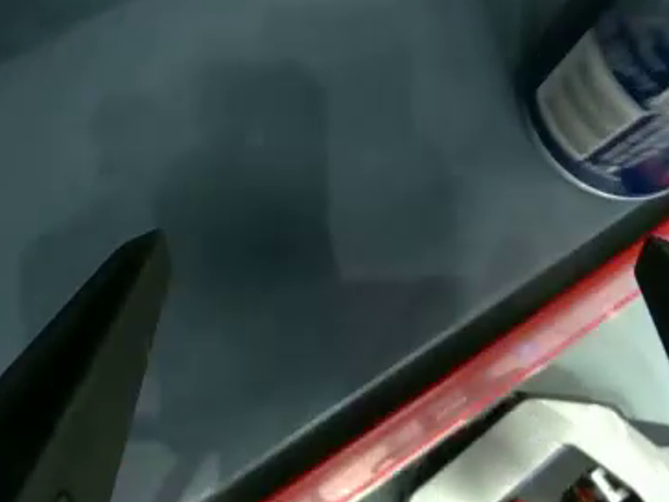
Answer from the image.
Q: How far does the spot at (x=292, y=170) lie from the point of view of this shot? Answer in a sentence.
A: The z-distance from the camera to the spot at (x=292, y=170) is 18.5 centimetres.
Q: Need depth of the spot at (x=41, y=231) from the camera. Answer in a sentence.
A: The spot at (x=41, y=231) lies at roughly 17.9 centimetres from the camera.
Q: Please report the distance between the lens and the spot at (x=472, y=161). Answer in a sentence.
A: The spot at (x=472, y=161) appears at a camera distance of 18.7 centimetres.
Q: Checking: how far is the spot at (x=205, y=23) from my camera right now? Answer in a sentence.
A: The camera is separated from the spot at (x=205, y=23) by 19.5 centimetres.
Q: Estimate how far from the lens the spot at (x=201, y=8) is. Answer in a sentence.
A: The spot at (x=201, y=8) is at a depth of 19.6 centimetres.
